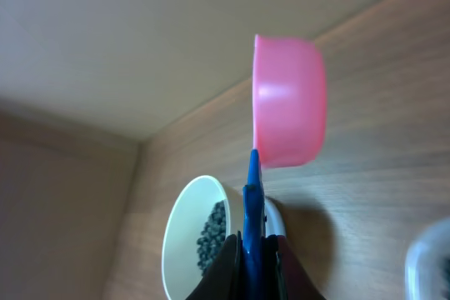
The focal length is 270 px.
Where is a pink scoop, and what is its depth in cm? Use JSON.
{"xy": [288, 72], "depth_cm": 12.8}
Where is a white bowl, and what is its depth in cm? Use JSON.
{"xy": [205, 192], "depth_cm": 40.3}
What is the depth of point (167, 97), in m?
0.698
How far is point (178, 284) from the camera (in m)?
0.370
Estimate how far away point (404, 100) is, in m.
0.292
